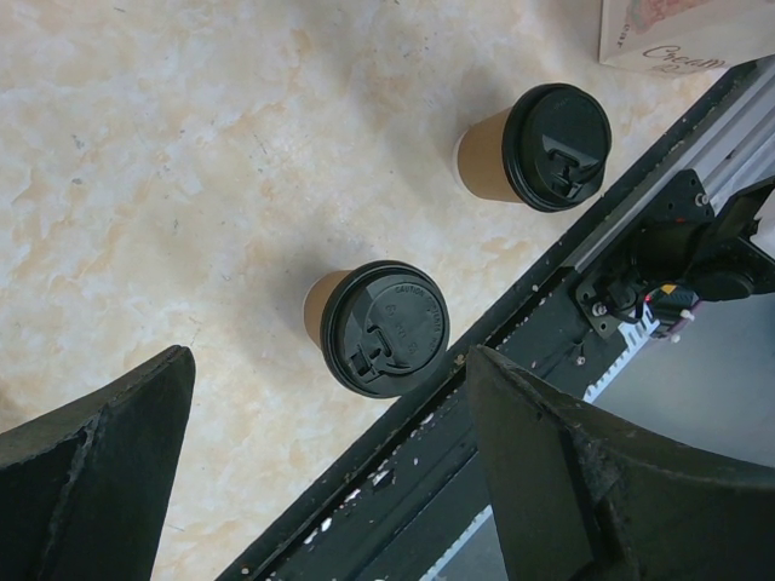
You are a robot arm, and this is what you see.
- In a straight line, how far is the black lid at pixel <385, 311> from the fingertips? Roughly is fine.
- About 18 centimeters.
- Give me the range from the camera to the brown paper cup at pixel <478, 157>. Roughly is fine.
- Estimated at 40 centimeters.
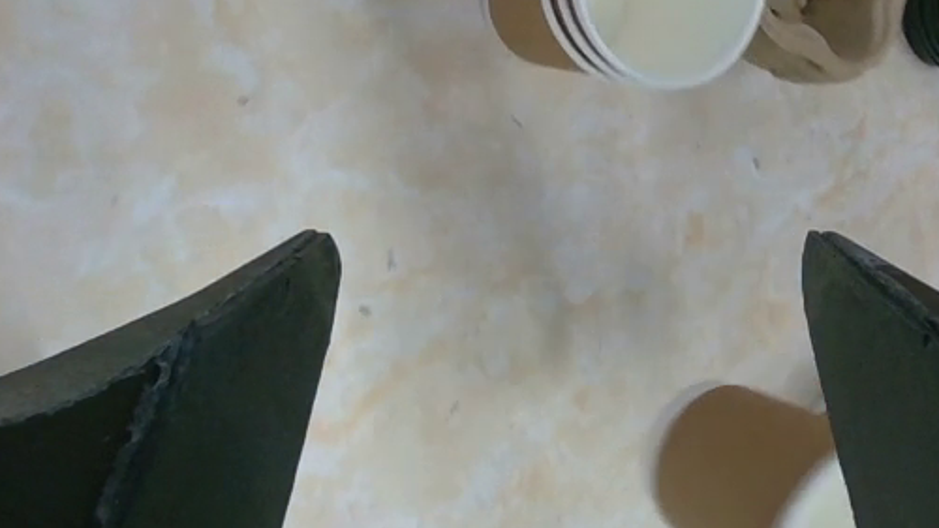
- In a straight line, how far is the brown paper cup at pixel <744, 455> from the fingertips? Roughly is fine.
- About 18 centimeters.
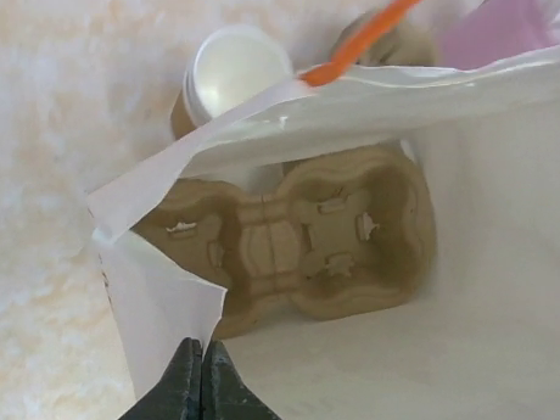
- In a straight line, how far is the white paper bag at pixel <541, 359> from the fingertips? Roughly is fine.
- About 16 centimeters.
